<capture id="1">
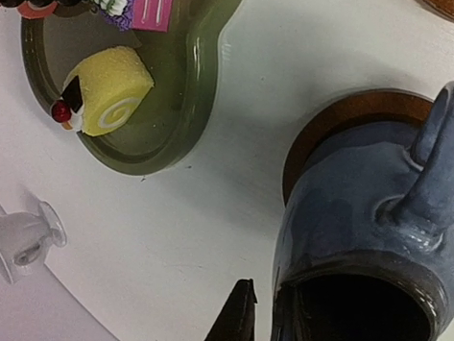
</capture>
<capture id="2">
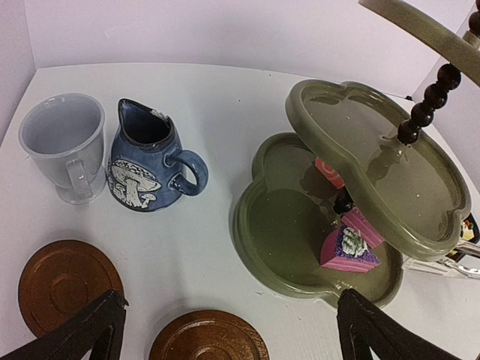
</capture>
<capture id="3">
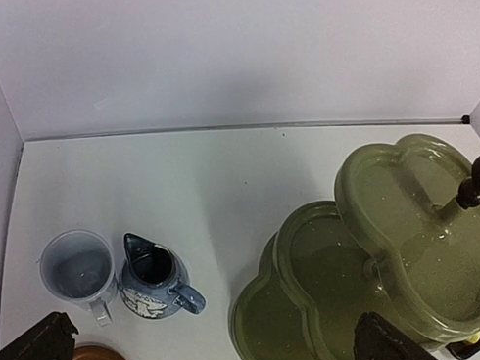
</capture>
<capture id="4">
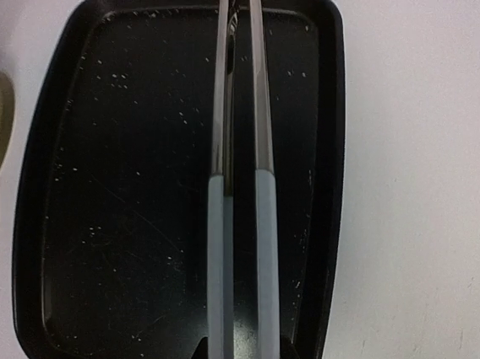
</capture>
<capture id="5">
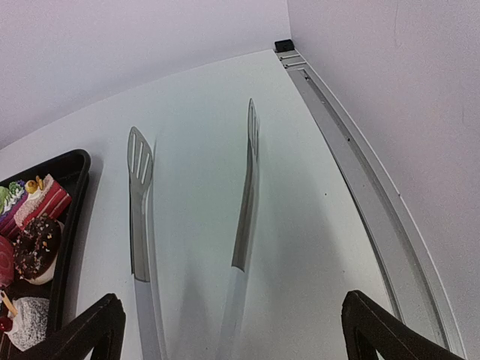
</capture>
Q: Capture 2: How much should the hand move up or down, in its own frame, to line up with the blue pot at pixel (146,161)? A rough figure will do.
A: up by 3 millimeters
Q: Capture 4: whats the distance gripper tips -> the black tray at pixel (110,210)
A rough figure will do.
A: roughly 156 millimeters
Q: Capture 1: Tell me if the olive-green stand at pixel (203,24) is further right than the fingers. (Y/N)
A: N
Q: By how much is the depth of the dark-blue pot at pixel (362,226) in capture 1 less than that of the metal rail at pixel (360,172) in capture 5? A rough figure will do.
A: 115 millimeters
